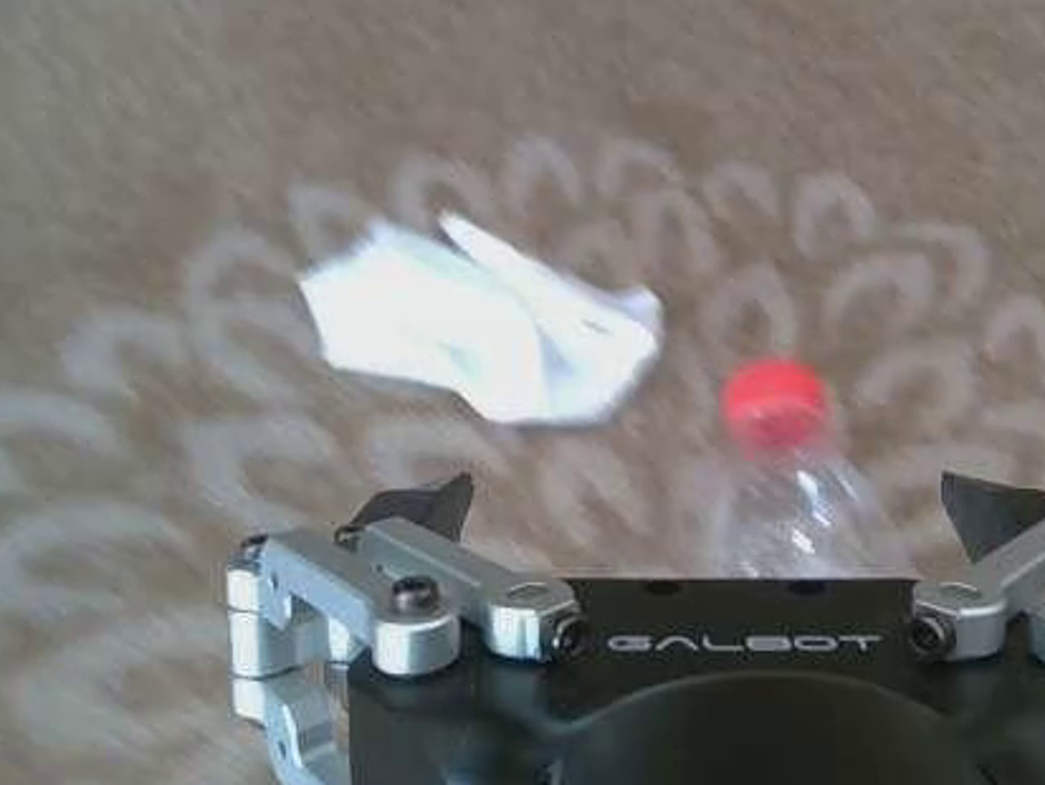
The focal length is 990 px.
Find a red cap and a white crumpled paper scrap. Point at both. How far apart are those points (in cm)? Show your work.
Red cap: pixel (775, 401), depth ~ 30.8 cm
White crumpled paper scrap: pixel (479, 322), depth ~ 33.4 cm
Gap across the image ~ 9.9 cm
Depth gap = 33.4 - 30.8 = 2.6 cm
Total distance = sqrt(gap across the image**2 + depth gap**2) = sqrt(9.9**2 + 2.6**2) = 10.2 cm
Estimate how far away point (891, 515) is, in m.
0.329
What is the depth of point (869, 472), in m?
0.338
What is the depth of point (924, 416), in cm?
36.1
